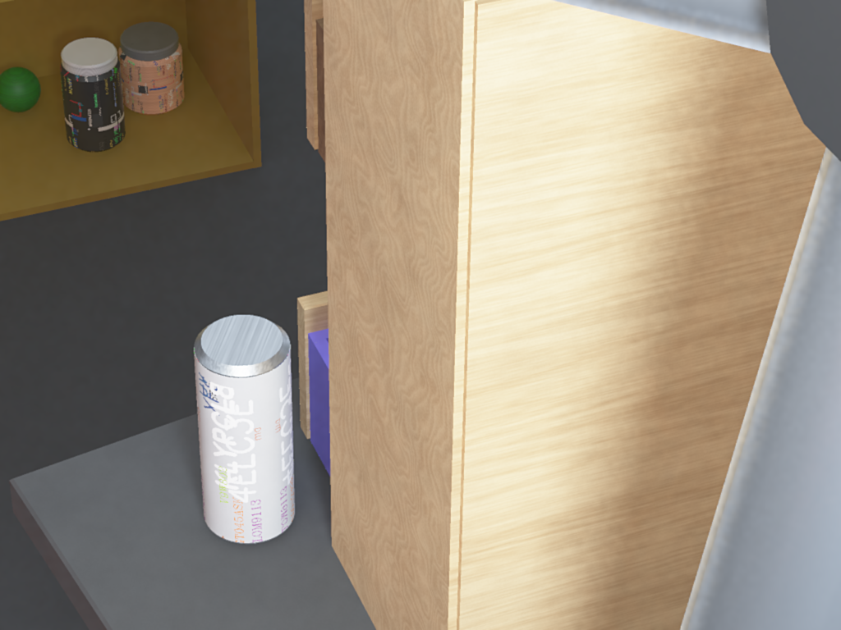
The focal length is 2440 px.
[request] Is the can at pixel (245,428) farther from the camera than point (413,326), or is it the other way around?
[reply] That's the can at pixel (245,428).
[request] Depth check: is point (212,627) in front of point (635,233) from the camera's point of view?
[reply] No.
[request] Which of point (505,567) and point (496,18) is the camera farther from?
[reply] point (505,567)
